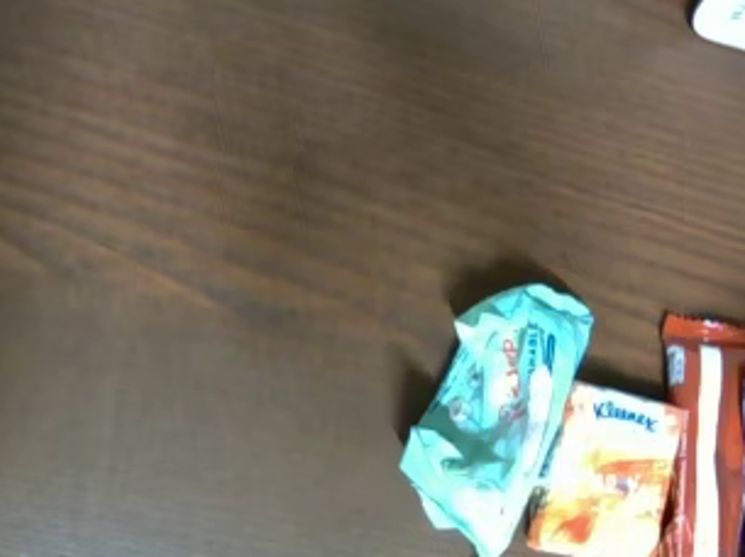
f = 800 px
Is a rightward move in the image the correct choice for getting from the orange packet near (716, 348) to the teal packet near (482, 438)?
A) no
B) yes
A
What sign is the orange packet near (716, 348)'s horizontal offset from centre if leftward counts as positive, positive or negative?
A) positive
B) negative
B
